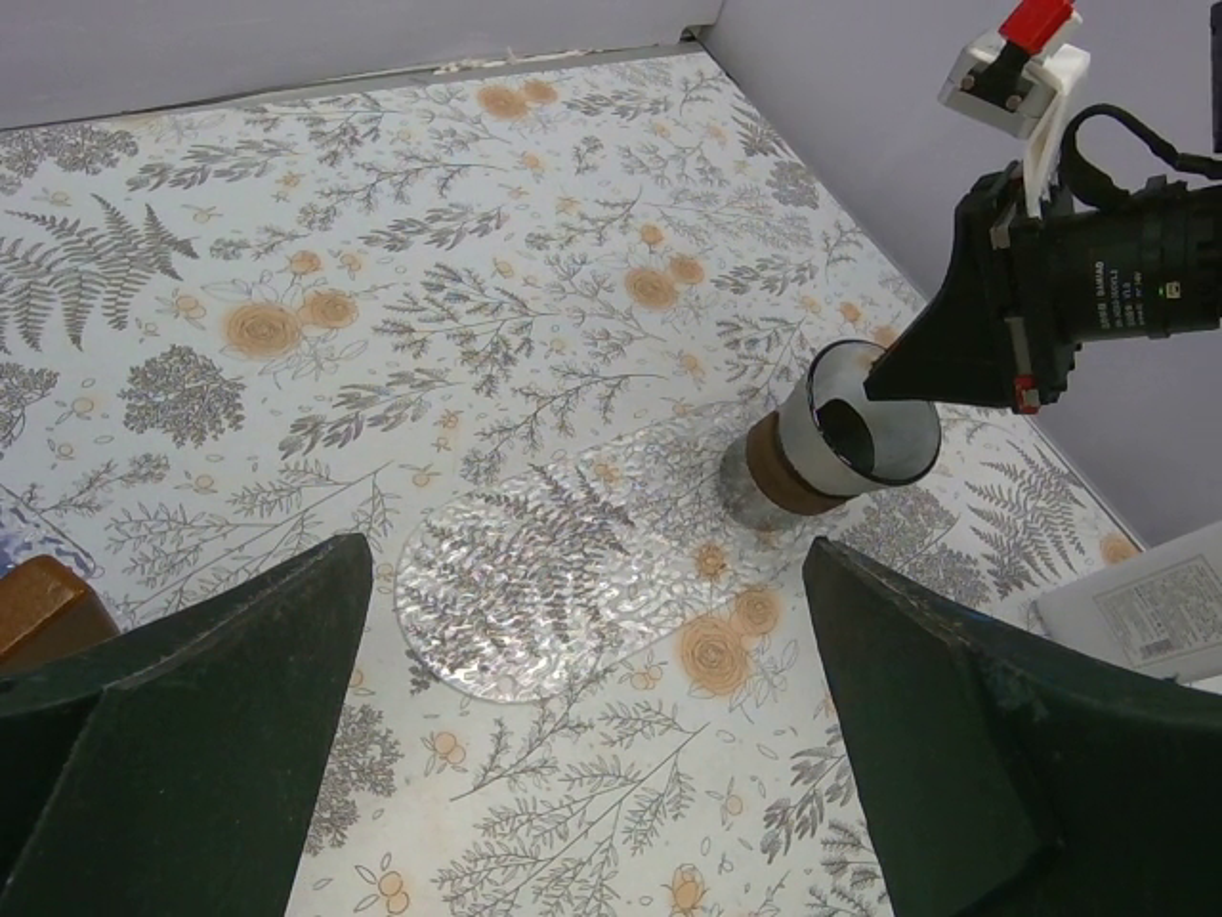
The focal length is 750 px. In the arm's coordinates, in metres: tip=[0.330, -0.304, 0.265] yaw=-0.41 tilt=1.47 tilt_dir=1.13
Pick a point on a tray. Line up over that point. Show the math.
Tray: at (518, 575)
Spot straight below the gripper: (418, 781)
Error right in the image: about 0.037 m
Error up in the image: about 0.105 m
Image right, in the arm's axes = (cos(yaw), sin(yaw)) = (cos(-0.41), sin(-0.41)) = (0.917, -0.399)
Image up, in the arm's axes = (-sin(yaw), cos(yaw)) = (0.399, 0.917)
Move = error right * image right + error up * image up = 0.037 * (0.917, -0.399) + 0.105 * (0.399, 0.917) = (0.076, 0.082) m
New position = tip + move = (0.330, -0.304) + (0.076, 0.082) = (0.406, -0.222) m
Distance to move = sqrt(0.076^2 + 0.082^2) = 0.112 m
Lined up already (within 0.02 m)? 0.112 >= 0.02, so no
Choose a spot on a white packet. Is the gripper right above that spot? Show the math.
White packet: at (1146, 602)
Spot straight below the gripper: (418, 781)
Error right in the image: about 0.401 m
Error up in the image: about 0.112 m
Image right, in the arm's axes = (cos(yaw), sin(yaw)) = (cos(-0.41), sin(-0.41)) = (0.917, -0.399)
Image up, in the arm's axes = (-sin(yaw), cos(yaw)) = (0.399, 0.917)
Move = error right * image right + error up * image up = 0.401 * (0.917, -0.399) + 0.112 * (0.399, 0.917) = (0.412, -0.057) m
New position = tip + move = (0.330, -0.304) + (0.412, -0.057) = (0.742, -0.361) m
Distance to move = sqrt(0.412^2 + (-0.057)^2) = 0.416 m
Lined up (within 0.02 m)? 0.416 >= 0.02, so no
